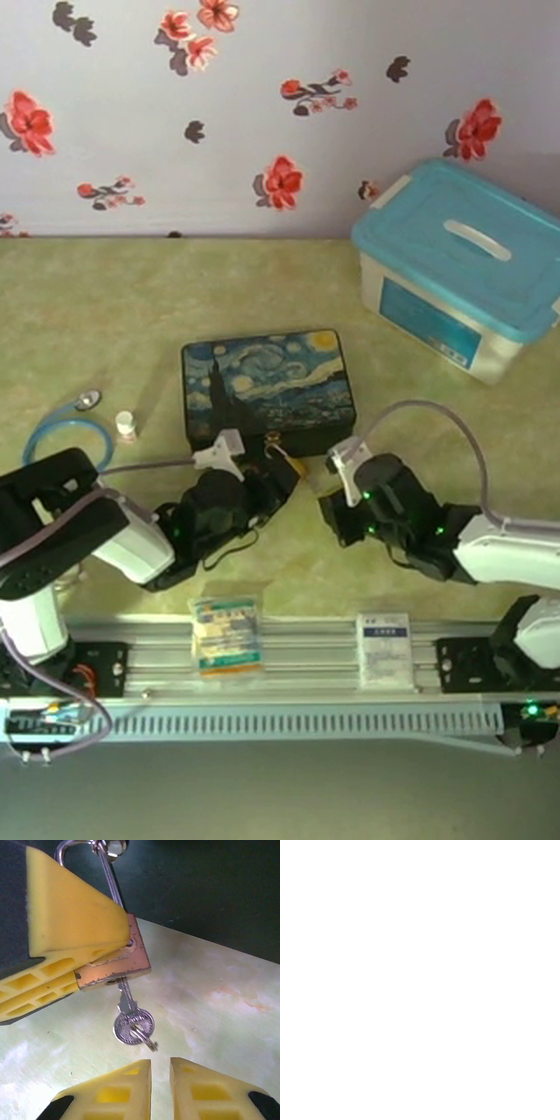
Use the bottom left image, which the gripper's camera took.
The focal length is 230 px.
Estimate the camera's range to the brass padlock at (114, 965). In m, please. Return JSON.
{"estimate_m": 0.089}

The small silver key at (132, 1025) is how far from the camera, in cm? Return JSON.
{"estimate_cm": 10.0}

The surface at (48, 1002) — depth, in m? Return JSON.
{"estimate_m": 0.108}

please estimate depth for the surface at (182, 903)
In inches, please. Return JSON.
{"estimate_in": 5.3}

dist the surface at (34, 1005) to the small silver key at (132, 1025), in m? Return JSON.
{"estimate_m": 0.045}

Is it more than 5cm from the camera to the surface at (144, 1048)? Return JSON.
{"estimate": true}

